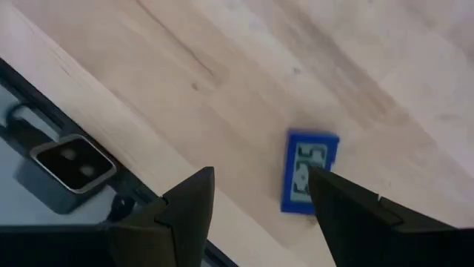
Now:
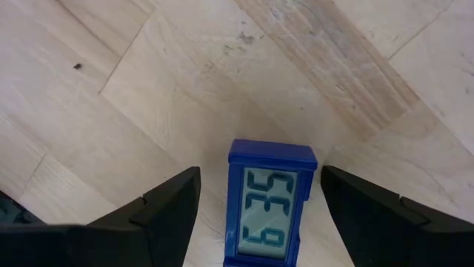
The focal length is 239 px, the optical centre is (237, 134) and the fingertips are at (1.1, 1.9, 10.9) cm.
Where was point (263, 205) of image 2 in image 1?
[306, 167]
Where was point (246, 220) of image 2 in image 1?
[296, 178]
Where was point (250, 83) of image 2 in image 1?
[299, 95]
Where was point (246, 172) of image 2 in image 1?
[297, 146]
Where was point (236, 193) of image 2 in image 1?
[291, 159]
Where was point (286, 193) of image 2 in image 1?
[320, 159]
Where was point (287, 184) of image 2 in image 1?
[321, 153]
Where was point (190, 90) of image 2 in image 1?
[264, 99]
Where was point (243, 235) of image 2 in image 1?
[293, 188]
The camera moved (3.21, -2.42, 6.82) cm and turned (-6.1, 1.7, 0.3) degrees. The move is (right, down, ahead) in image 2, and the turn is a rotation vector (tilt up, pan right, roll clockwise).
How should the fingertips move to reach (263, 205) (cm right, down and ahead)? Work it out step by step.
Match in image 1: (306, 167)
Lens distortion: small
Without the rotation = (306, 167) rotated by (6.1, -1.7, -0.3) degrees = (298, 141)
Parallax in y = 141 − 205 = -64 px
Pixels from centre = 141 − 134 = 7 px
Depth = (focal length × move down − pixels from centre × move ahead) / parallax = (239 × (-2.42) − 7 × 6.82) / (-64) = (-578.38 − 47.74) / (-64) = -626.12 / (-64) = 9.8 cm
Right of the camera = (x − centre x) × depth / focal length = (263 − 237) × 9.8 / 239 = 1.1 cm
Down from the camera = (y − centre y) × depth / focal length = (205 − 134) × 9.8 / 239 = 2.9 cm
From the fingertips = (right, down, depth) − fingertips = (1.1, 2.9, 9.8) − (1.1, 1.9, 10.9) = (0.0, 1.0, -1.1) cm
Between the fingers? yes
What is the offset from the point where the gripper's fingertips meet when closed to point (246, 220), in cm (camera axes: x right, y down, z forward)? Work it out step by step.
Match in image 1: (296, 178)
Lens distortion: small
Without the rotation = (296, 178) rotated by (6.1, -1.7, -0.3) degrees = (288, 152)
Parallax in y = 152 − 220 = -68 px
Pixels from centre = 152 − 134 = 18 px
Depth = (focal length × move down − pixels from centre × move ahead) / parallax = (239 × (-2.42) − 18 × 6.82) / (-68) = (-578.38 − 122.76) / (-68) = -701.14 / (-68) = 10.3 cm
Right of the camera = (x − centre x) × depth / focal length = (246 − 237) × 10.3 / 239 = 0.4 cm
Down from the camera = (y − centre y) × depth / focal length = (220 − 134) × 10.3 / 239 = 3.7 cm
From the fingertips = (right, down, depth) − fingertips = (0.4, 3.7, 10.3) − (1.1, 1.9, 10.9) = (-0.7, 1.8, -0.6) cm
Between the fingers? maybe
